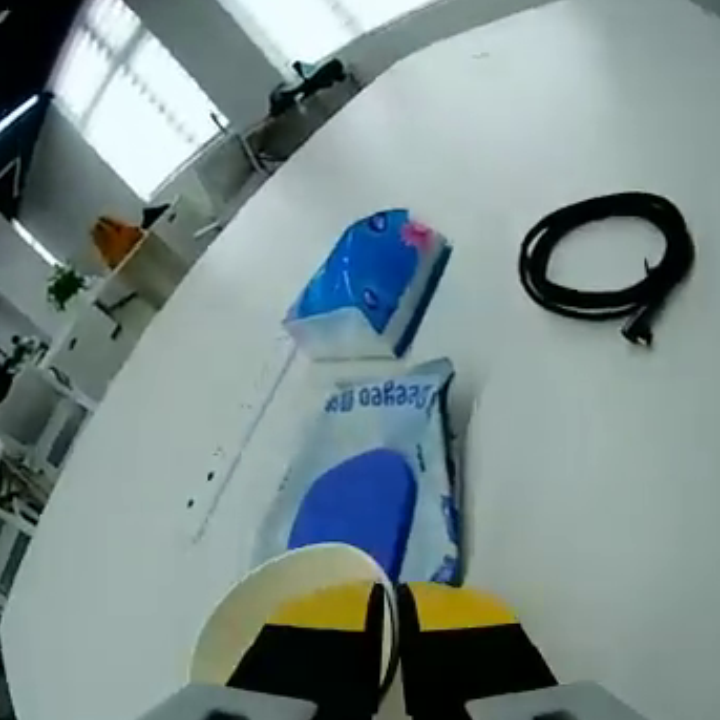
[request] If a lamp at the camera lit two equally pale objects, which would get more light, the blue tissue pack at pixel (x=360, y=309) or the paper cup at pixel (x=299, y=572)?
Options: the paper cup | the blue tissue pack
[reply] the paper cup
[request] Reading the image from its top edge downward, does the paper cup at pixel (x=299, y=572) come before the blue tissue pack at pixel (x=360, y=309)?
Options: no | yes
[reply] no
